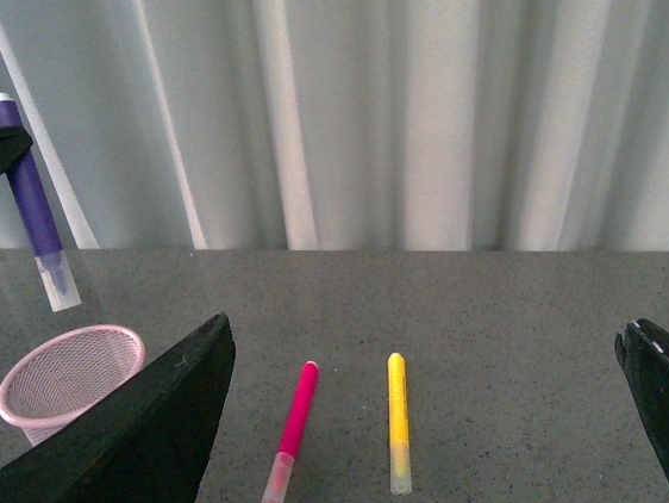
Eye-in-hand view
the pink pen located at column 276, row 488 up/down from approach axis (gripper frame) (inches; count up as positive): -11
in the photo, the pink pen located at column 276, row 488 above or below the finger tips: below
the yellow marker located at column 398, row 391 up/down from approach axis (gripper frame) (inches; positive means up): -11
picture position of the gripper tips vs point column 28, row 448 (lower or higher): higher
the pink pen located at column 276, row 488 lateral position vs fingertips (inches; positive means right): -3
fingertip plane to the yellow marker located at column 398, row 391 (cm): 22
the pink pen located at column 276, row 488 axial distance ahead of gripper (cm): 13
